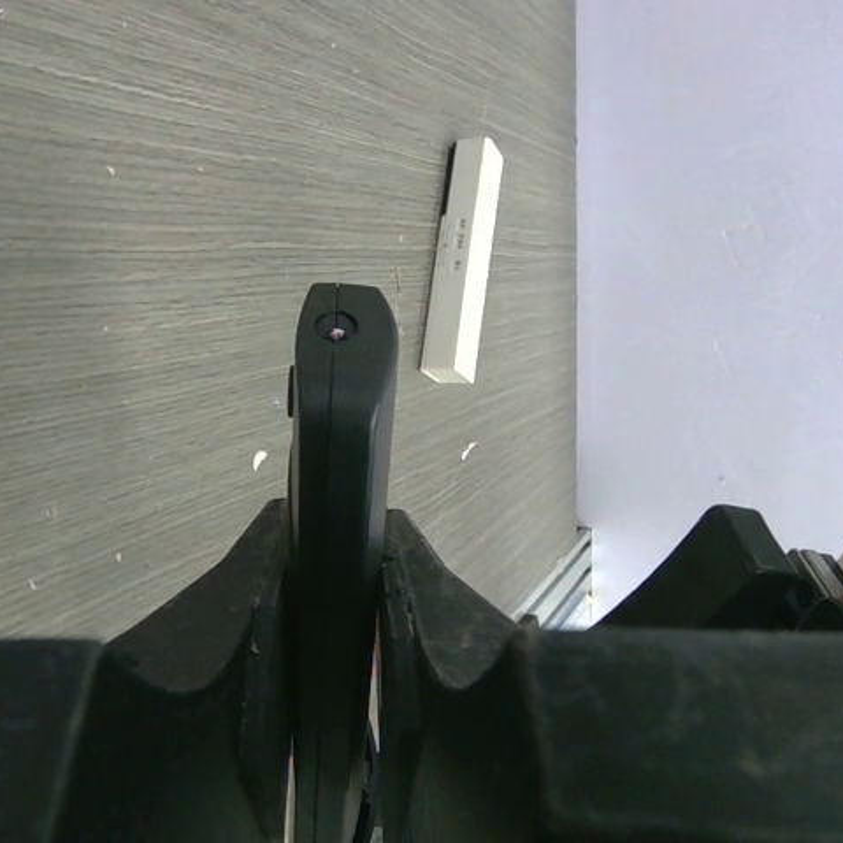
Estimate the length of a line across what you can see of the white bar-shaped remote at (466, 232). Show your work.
Real size ≈ 15.4 cm
Endpoints: (446, 381), (479, 139)
Size in the image = √((479 - 446)² + (381 - 139)²) = 244 px
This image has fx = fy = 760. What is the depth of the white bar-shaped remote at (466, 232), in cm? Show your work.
Distance = focal length × real size / size in the image = 760 × 15.4 / 244 = 48.0 cm
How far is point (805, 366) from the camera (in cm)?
68.1
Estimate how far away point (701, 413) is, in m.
0.730
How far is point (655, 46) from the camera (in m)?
0.696
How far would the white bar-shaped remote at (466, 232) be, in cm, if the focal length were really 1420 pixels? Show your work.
Distance = focal length × real size / size in the image = 1420 × 15.4 / 244 = 89.6 cm
